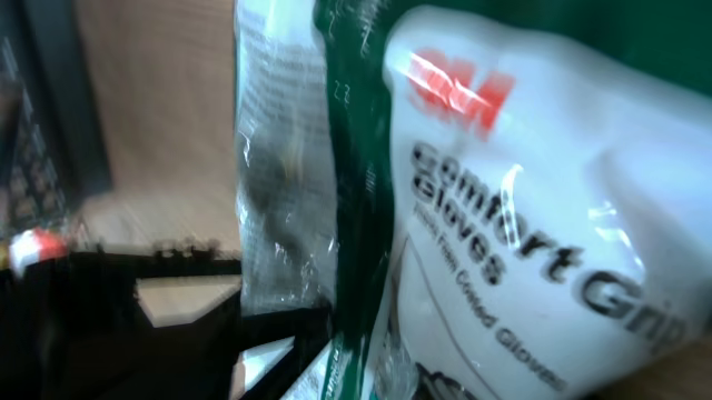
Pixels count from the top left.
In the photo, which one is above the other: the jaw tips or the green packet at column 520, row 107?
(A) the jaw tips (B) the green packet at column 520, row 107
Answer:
B
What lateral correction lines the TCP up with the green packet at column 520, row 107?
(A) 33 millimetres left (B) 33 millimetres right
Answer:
B
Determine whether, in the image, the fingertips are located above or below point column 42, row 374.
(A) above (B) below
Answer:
A
